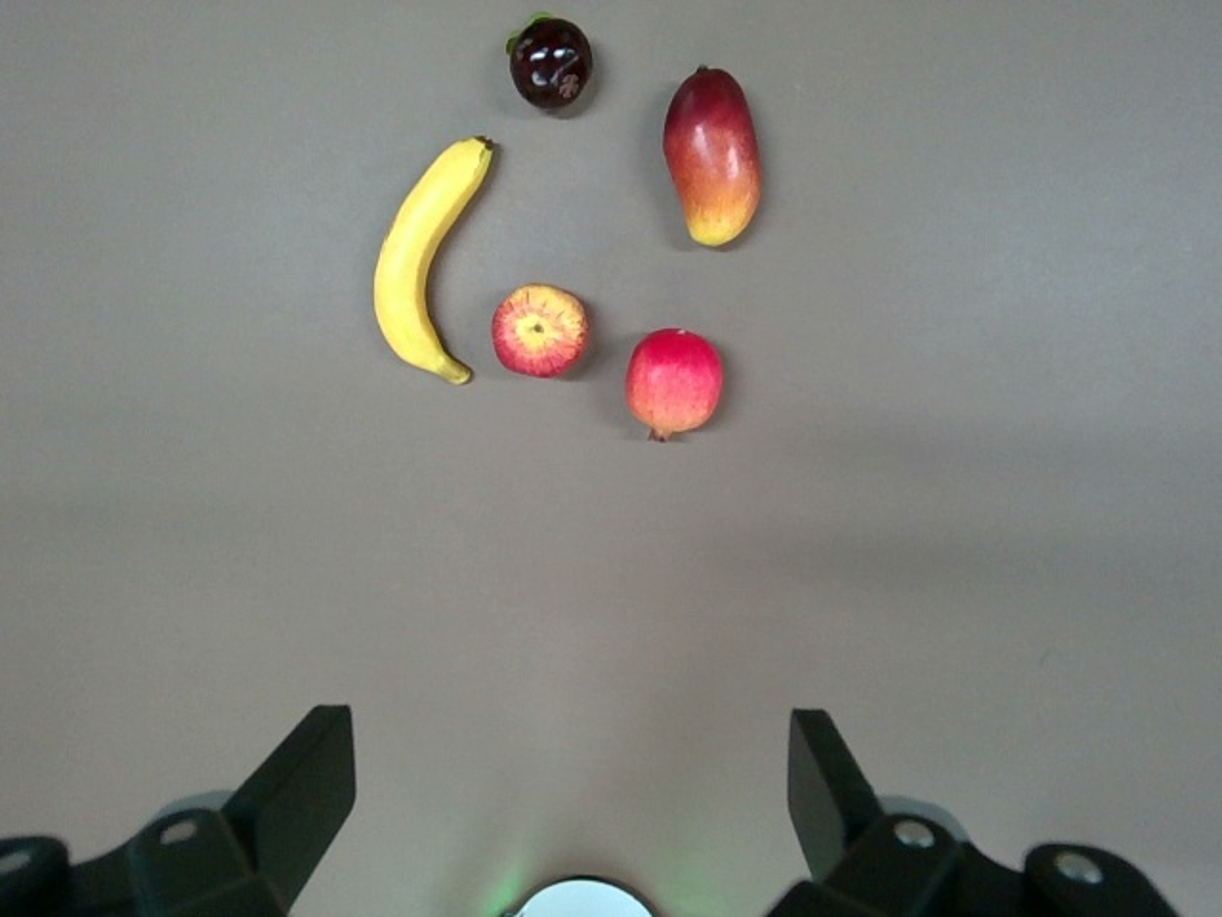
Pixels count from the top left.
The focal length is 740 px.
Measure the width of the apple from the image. 7.1 centimetres
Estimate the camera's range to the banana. 57.7 centimetres
